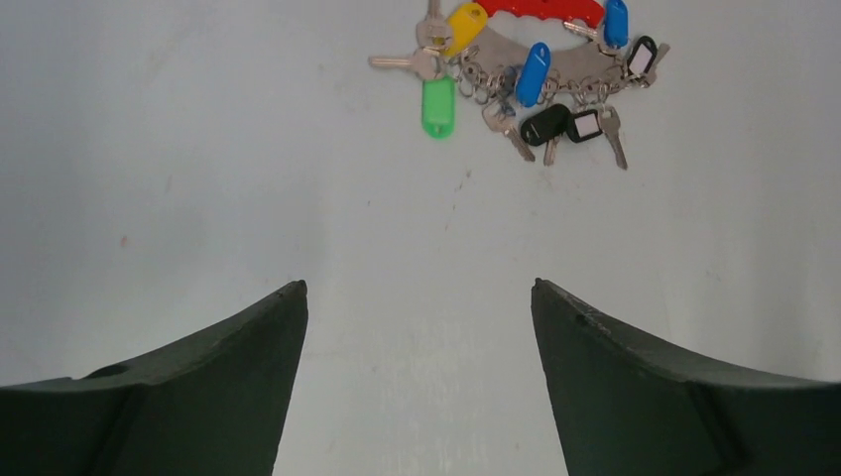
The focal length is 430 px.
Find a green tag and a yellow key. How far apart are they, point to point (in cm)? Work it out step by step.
Green tag: at (439, 89), depth ≈ 29.7 cm
Yellow key: at (468, 19), depth ≈ 30.4 cm
Difference across the image ≈ 5.7 cm
Depth difference = 30.4 - 29.7 = 0.7 cm
Total distance = √(difference across the image² + depth difference²) = √(5.7² + 0.7²) = 5.7 cm
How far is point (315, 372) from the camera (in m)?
0.257
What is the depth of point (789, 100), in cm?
42.1
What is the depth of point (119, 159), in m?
0.233
